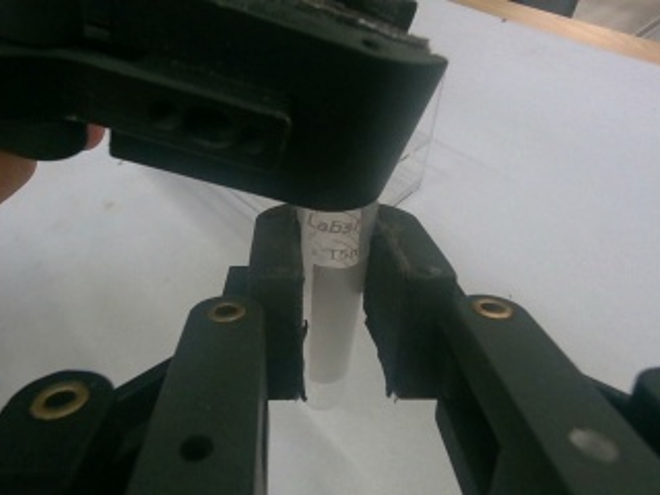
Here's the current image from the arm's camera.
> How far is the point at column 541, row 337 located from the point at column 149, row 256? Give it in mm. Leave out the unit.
197
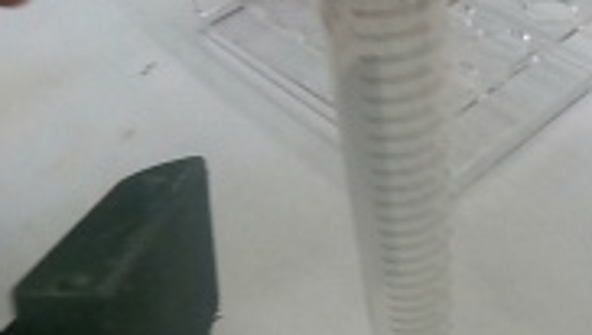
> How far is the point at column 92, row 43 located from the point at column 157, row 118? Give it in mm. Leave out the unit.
70
